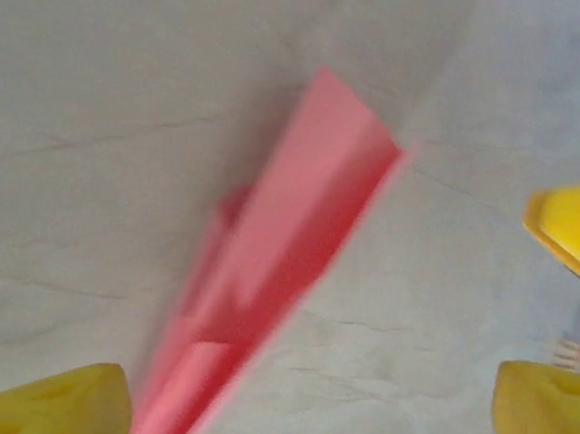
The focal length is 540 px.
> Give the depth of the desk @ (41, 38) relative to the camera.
About 14.7 cm
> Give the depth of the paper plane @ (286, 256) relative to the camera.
About 21.7 cm
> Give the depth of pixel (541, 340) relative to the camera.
About 40.6 cm
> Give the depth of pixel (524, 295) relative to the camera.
About 37.6 cm
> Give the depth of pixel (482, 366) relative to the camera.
About 34.5 cm
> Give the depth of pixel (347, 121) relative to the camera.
About 23.3 cm
